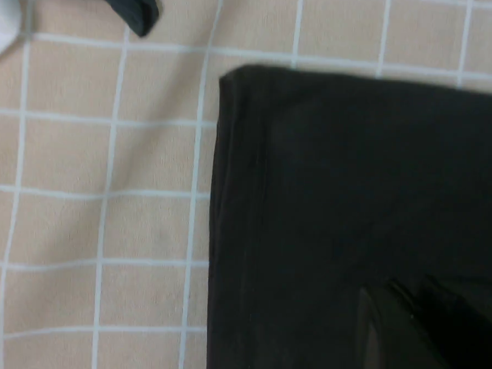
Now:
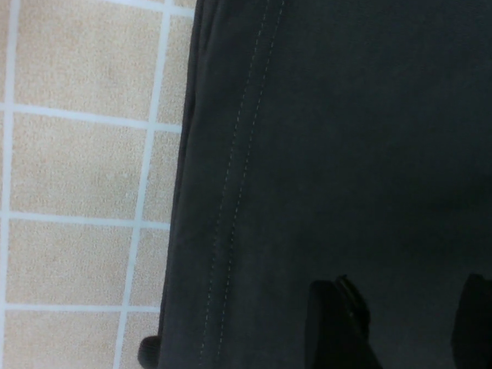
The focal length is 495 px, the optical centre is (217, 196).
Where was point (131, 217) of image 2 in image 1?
[179, 324]
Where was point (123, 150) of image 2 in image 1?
[170, 281]
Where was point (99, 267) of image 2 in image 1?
[157, 362]
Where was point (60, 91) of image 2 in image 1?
[130, 248]
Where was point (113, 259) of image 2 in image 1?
[167, 356]
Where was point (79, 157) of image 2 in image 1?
[142, 288]
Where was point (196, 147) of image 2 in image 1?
[217, 276]
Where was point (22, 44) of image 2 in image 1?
[107, 223]
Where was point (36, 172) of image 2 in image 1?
[116, 300]
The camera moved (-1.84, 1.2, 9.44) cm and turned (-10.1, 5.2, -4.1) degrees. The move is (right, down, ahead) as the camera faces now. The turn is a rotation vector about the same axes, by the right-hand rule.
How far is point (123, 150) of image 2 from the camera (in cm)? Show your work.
Match in image 1: (170, 281)
Lens distortion: small
Corrected for the turn = (170, 281) rotated by (10.1, -5.2, 4.1) degrees = (122, 188)
Parallax in y = 188 - 150 = 38 px
Pixels from centre = 188 - 196 = -8 px
Depth = (focal length * move down - pixels from centre * move ahead) / parallax = (495 * 1.2 - (-8) * 9.44) / 38 = (594 - (-75.52)) / 38 = 669.52 / 38 = 17.6 cm
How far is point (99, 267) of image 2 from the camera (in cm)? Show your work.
Match in image 1: (157, 362)
Lens distortion: small
Corrected for the turn = (157, 362) rotated by (10.1, -5.2, 4.1) degrees = (106, 265)
Parallax in x = 106 - 99 = 7 px, too small to triangulate
Depth by eye ≈ 19.4 cm
